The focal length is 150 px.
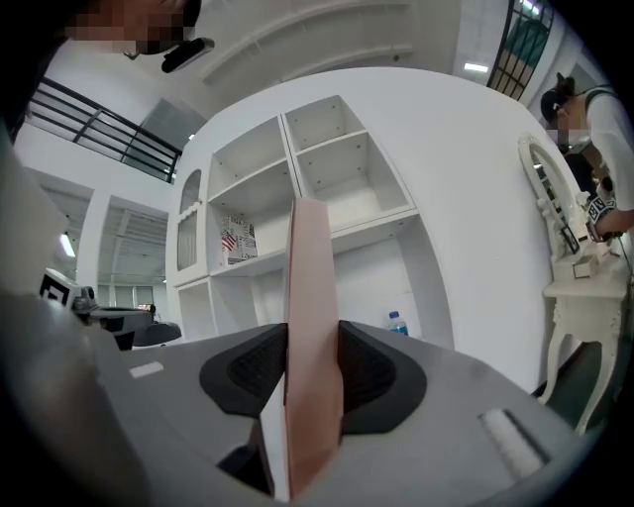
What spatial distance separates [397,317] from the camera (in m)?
0.418

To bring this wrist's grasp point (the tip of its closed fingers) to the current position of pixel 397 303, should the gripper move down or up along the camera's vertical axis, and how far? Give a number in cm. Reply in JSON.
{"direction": "down", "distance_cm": 15.4}

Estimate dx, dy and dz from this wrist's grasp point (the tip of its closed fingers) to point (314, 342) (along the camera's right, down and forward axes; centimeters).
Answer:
(0.6, 1.4, -0.7)

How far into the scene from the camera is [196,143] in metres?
1.332

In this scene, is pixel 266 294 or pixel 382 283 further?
pixel 266 294

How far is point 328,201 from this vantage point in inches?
25.93

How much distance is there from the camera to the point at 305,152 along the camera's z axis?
444mm

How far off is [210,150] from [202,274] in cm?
136.3

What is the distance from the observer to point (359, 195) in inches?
24.44

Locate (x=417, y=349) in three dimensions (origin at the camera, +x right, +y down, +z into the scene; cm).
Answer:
(5.1, 4.9, 5.9)

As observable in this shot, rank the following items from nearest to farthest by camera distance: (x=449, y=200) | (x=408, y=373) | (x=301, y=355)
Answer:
(x=408, y=373), (x=301, y=355), (x=449, y=200)

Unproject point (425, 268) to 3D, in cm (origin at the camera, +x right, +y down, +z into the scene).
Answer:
(31.0, 5.0, 36.8)

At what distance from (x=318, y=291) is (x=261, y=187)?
580 millimetres

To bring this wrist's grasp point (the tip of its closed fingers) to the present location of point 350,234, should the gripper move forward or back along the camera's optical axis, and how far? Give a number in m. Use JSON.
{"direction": "forward", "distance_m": 0.268}

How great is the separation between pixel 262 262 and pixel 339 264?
31.4 centimetres

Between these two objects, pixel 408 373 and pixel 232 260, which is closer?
pixel 408 373

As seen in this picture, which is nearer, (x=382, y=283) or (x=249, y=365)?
(x=249, y=365)

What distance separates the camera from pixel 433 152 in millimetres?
527

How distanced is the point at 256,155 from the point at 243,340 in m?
0.896

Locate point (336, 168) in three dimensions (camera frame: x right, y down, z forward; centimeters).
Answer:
(8.2, -33.1, 55.4)

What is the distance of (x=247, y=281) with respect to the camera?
0.659 meters

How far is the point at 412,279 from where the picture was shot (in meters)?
0.492

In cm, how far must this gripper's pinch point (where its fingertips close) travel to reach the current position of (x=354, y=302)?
52.7

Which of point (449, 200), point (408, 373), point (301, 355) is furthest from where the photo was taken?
point (449, 200)

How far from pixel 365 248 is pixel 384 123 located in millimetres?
695

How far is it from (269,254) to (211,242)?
0.299m

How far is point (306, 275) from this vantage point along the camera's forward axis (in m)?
0.117
